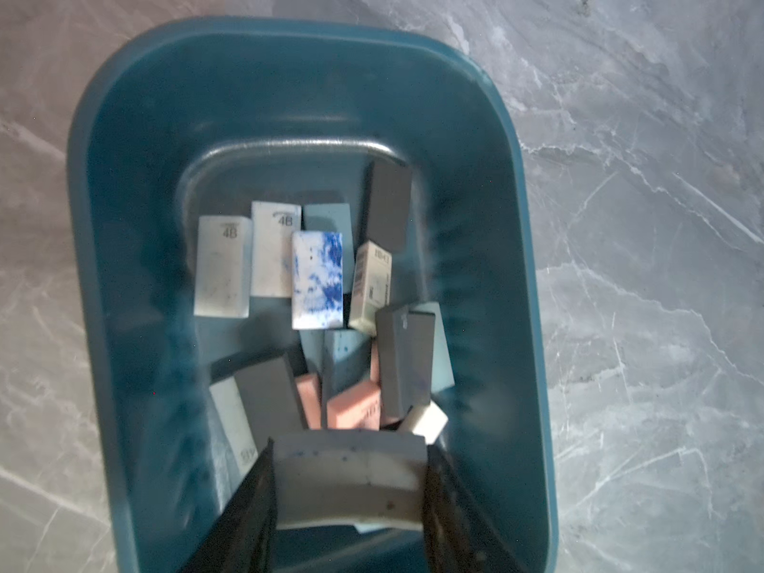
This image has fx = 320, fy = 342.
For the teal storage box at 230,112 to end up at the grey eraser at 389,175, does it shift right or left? Right.
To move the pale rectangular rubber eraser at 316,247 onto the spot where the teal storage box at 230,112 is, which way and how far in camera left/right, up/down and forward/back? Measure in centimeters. Left by 3.6 centimetres; up by 5.4 centimetres; back by 1.3 centimetres.
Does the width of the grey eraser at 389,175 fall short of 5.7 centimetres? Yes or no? Yes.
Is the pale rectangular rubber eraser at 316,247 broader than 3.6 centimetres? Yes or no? No.
